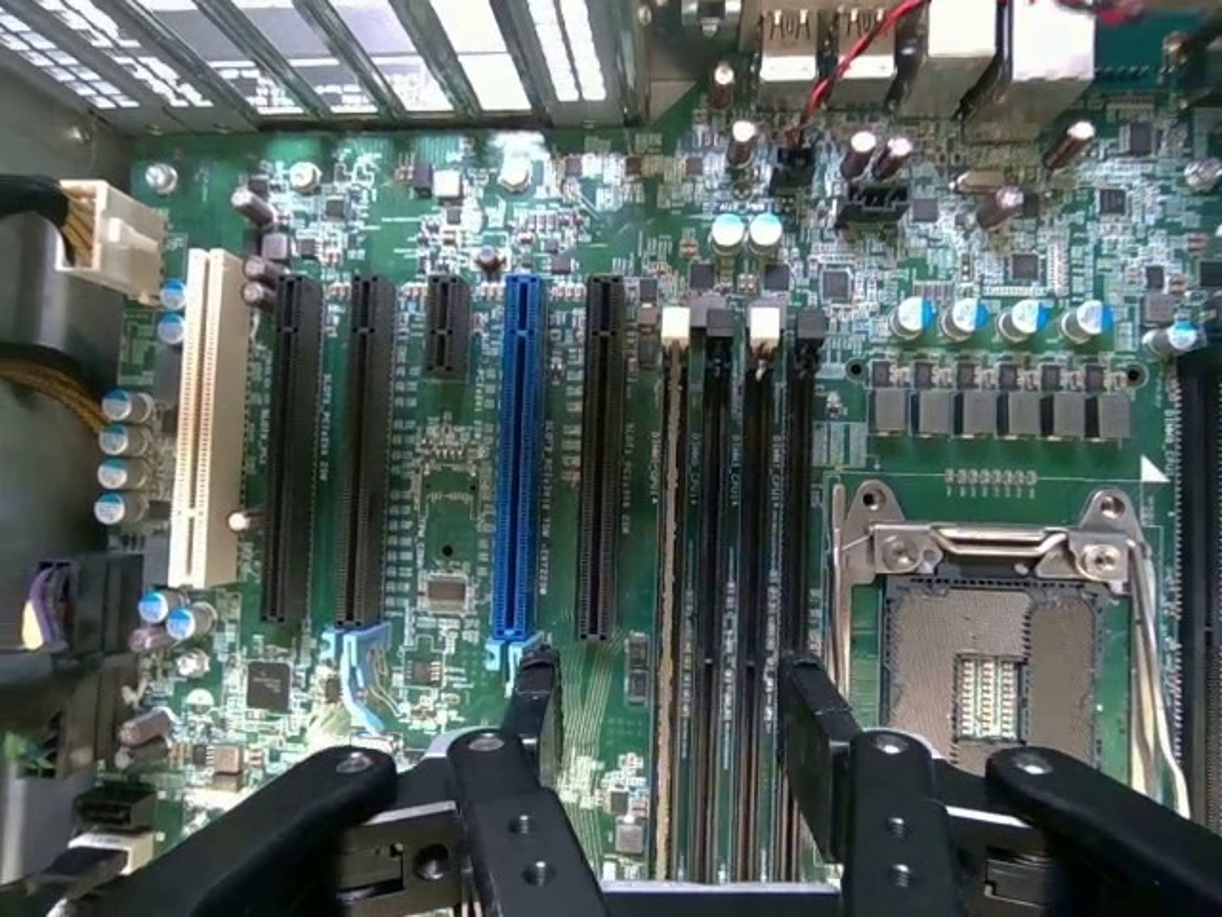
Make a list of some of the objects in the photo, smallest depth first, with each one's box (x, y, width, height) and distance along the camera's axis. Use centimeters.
1. black PCIe slot: [1178, 348, 44, 483]; 17.5 cm
2. silver capacitor: [840, 130, 38, 50]; 17.8 cm
3. silver capacitor: [726, 120, 32, 48]; 18.1 cm
4. black PCIe slot: [735, 367, 38, 514]; 18.4 cm
5. silver capacitor: [710, 214, 37, 44]; 18.5 cm
6. green motherboard: [134, 25, 1088, 856]; 18.6 cm
7. black PCIe slot: [689, 338, 44, 545]; 18.6 cm
8. black PCIe slot: [575, 277, 51, 363]; 18.7 cm
9. blue PCIe slot: [491, 275, 55, 367]; 18.8 cm
10. white PCI slot: [168, 248, 84, 340]; 18.8 cm
11. black RAM slot: [426, 275, 46, 105]; 19.1 cm
12. black PCIe slot: [260, 275, 65, 348]; 19.1 cm
13. white power connector: [55, 180, 111, 124]; 19.1 cm
14. black PCIe slot: [334, 277, 61, 350]; 19.3 cm
15. silver capacitor: [231, 187, 46, 40]; 19.3 cm
16. silver capacitor: [116, 707, 58, 38]; 19.5 cm
17. silver capacitor: [97, 457, 56, 34]; 19.5 cm
18. silver capacitor: [97, 424, 56, 33]; 19.5 cm
19. silver capacitor: [113, 736, 59, 36]; 19.6 cm
20. silver capacitor: [101, 388, 54, 36]; 19.6 cm

